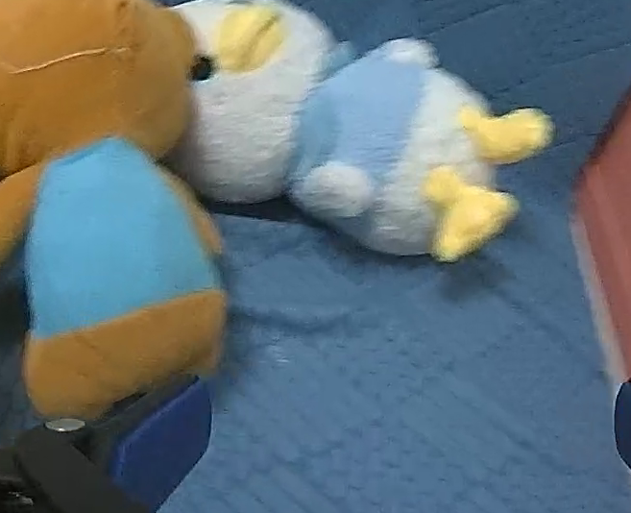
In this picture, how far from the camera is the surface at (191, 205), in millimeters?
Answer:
approximately 343 mm
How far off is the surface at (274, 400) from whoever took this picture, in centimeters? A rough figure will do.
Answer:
approximately 35 cm
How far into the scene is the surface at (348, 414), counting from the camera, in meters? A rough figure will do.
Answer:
approximately 0.35 m
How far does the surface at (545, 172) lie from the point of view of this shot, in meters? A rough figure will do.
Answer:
approximately 0.51 m
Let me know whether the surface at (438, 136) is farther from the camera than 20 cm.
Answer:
yes
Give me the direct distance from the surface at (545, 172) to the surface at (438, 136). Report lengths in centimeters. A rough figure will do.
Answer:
approximately 17 cm
